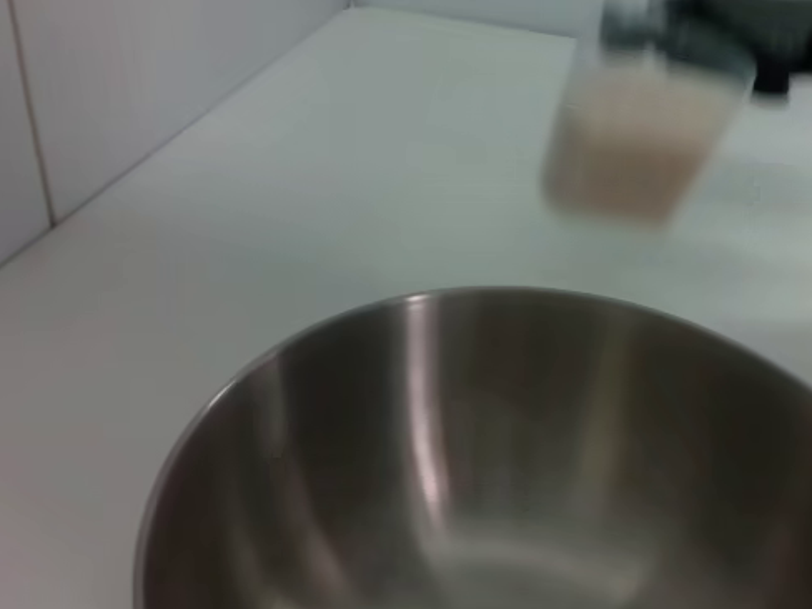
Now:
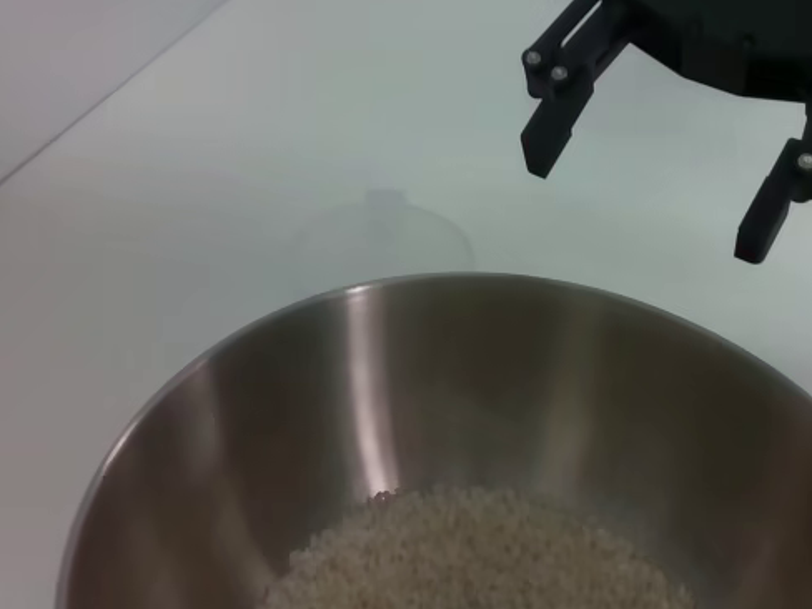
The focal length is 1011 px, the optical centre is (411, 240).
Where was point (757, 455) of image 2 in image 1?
[782, 463]
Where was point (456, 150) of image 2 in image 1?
[509, 186]
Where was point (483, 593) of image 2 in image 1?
[522, 582]
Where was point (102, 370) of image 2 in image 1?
[178, 369]
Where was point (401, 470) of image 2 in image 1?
[450, 469]
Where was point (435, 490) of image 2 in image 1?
[480, 488]
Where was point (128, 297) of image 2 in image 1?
[203, 306]
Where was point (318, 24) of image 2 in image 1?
[383, 67]
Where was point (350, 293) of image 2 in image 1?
[409, 301]
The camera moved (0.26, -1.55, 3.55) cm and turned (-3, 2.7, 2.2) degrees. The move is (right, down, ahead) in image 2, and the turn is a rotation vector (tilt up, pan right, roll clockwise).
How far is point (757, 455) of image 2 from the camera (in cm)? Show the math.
Same point in image 1: (782, 463)
Lens distortion: small
With the camera's turn undone = (782, 463) rotated by (3, -2.7, -2.2) degrees = (733, 392)
Parallax in y = 392 - 455 = -63 px
Pixels from centre = 392 - 240 = 152 px
Depth = (focal length * move down - pixels from centre * move ahead) / parallax = (1011 * (-1.55) - 152 * 3.55) / (-63) = (-1567.05 - 539.6) / (-63) = -2106.65 / (-63) = 33.4 cm
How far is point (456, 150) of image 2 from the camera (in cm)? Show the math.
Same point in image 1: (509, 186)
Lens distortion: small
With the camera's turn undone = (509, 186) rotated by (3, -2.7, -2.2) degrees = (458, 130)
Parallax in y = 130 - 150 = -20 px
Pixels from centre = 130 - 240 = -110 px
Depth = (focal length * move down - pixels from centre * move ahead) / parallax = (1011 * (-1.55) - (-110) * 3.55) / (-20) = (-1567.05 - (-390.5)) / (-20) = -1176.55 / (-20) = 58.8 cm
